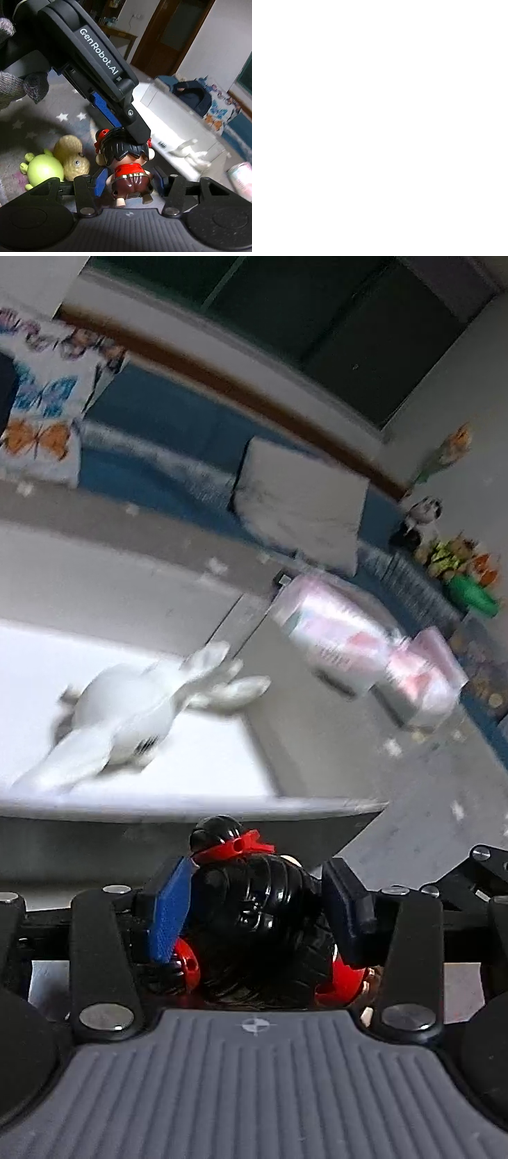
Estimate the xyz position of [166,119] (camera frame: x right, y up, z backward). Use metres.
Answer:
(0.108, 0.018, -0.375)

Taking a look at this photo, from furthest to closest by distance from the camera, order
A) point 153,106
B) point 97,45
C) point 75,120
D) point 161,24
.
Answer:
point 161,24, point 153,106, point 75,120, point 97,45

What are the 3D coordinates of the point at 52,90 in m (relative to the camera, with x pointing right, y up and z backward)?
(-0.186, 0.092, -0.323)

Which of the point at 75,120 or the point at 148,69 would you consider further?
the point at 148,69

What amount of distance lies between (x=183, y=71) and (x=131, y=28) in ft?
4.127

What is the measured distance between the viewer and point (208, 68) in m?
1.613

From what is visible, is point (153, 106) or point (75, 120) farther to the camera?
point (153, 106)

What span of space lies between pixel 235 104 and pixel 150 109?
1474mm

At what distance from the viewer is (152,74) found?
2345 millimetres

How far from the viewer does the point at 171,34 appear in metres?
1.939

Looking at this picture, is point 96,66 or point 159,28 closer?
point 96,66

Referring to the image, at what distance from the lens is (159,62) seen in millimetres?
2213

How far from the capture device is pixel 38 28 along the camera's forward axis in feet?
0.236

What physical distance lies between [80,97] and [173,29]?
2348mm

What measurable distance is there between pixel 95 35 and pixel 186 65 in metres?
2.114

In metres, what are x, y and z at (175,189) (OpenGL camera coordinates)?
(0.028, -0.036, -0.074)

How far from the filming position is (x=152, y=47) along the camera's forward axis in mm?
2234

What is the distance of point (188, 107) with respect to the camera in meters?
0.590

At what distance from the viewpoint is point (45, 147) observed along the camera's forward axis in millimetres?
204

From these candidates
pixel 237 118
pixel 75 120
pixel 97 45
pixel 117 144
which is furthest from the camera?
pixel 237 118

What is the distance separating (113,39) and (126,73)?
2.930m

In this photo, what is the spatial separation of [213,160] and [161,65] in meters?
2.216

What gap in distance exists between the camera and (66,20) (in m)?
0.057
